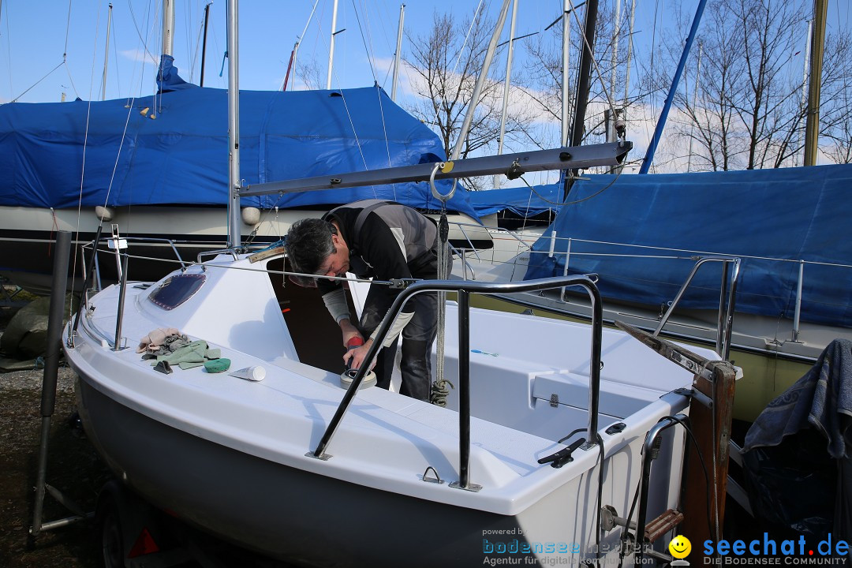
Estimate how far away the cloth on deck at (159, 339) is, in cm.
244.3
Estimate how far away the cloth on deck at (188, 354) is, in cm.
229.1
